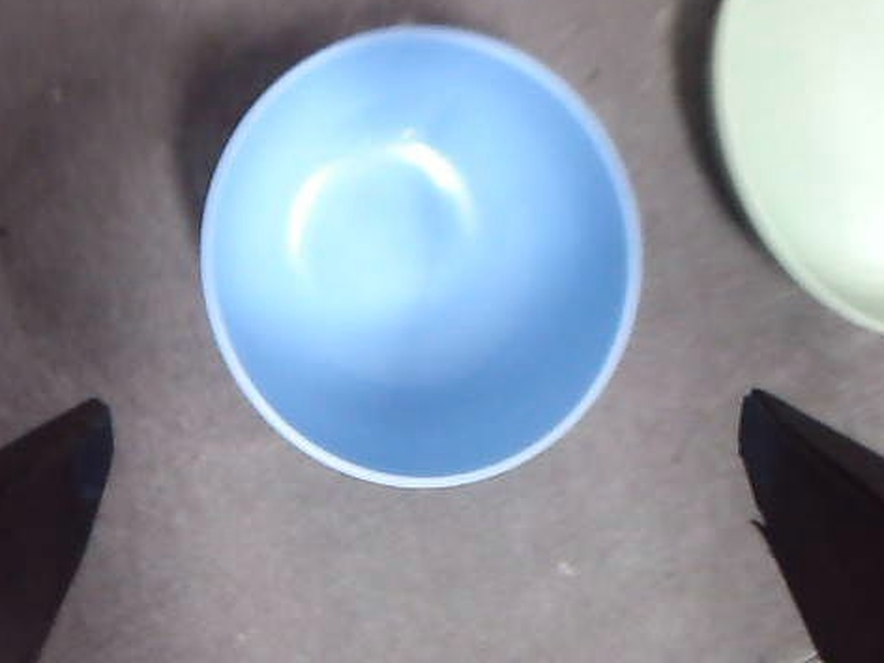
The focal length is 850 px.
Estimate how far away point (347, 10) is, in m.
0.311
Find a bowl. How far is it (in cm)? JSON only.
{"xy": [420, 251], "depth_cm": 30.6}
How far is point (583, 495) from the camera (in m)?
0.324
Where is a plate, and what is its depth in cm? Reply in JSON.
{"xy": [875, 92], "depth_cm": 37.5}
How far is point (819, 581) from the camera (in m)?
0.101
